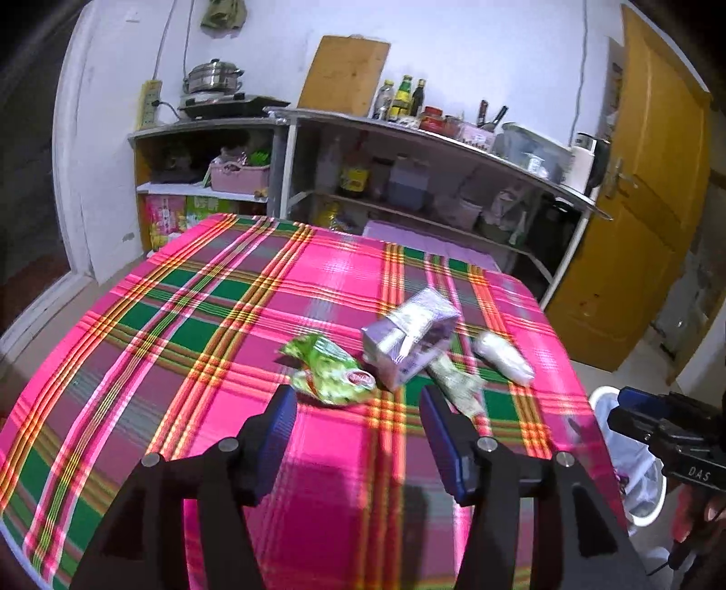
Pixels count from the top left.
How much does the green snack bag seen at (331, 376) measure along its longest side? 69 mm.
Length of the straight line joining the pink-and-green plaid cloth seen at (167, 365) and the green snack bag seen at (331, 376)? 139 mm.
